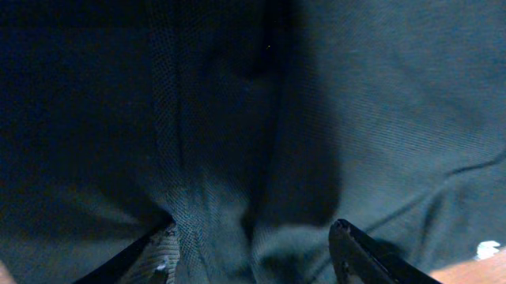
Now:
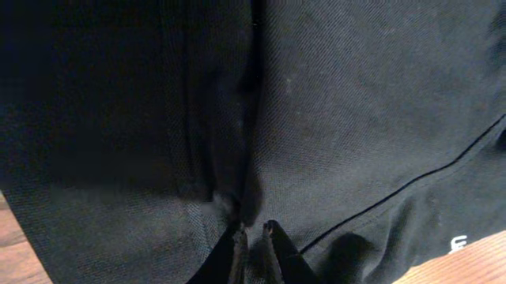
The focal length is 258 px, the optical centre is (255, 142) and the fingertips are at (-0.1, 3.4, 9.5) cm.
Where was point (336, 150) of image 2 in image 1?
[366, 142]
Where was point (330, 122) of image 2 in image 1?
[361, 110]
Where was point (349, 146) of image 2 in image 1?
[380, 138]
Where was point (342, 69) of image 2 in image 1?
[377, 48]
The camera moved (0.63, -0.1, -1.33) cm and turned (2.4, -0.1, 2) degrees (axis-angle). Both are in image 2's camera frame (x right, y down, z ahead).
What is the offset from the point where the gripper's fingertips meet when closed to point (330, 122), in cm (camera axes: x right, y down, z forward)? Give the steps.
Match in image 1: (361, 110)
Lens distortion: small
With the camera's turn undone = (361, 110) rotated by (-2.4, 0.1, -2) degrees = (360, 117)
Shift in x = 360 - 330 = 30 px
Pixels from centre = 360 - 255 = 105 px
Depth = (focal length * move right - pixels from centre * move ahead) / shift = (258 * 0.63 - 105 * (-1.33)) / 30 = (162.54 - (-139.65)) / 30 = 302.19 / 30 = 10.1 cm
Right of the camera = (x - centre x) * depth / focal length = (330 - 255) * 10.1 / 258 = 2.9 cm
Down from the camera = (y - centre y) * depth / focal length = (122 - 142) * 10.1 / 258 = -0.8 cm
Offset = (right, down, depth) - fingertips = (2.9, -0.8, 10.1) - (-0.1, 3.4, 9.5) = (3.0, -4.2, 0.6) cm
Is that point where the fingertips would close? no
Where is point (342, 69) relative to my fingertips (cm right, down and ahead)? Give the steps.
Match in image 1: (377, 48)
Lens distortion: small
With the camera's turn undone = (377, 48) rotated by (-2.4, 0.1, -2) degrees = (373, 56)
Shift in x = 373 - 342 = 31 px
Pixels from centre = 373 - 255 = 118 px
Depth = (focal length * move right - pixels from centre * move ahead) / shift = (258 * 0.63 - 118 * (-1.33)) / 31 = (162.54 - (-156.94)) / 31 = 319.48 / 31 = 10.3 cm
Right of the camera = (x - centre x) * depth / focal length = (342 - 255) * 10.3 / 258 = 3.5 cm
Down from the camera = (y - centre y) * depth / focal length = (69 - 142) * 10.3 / 258 = -2.9 cm
Offset = (right, down, depth) - fingertips = (3.5, -2.9, 10.3) - (-0.1, 3.4, 9.5) = (3.6, -6.3, 0.8) cm
Is that point where the fingertips would close? no
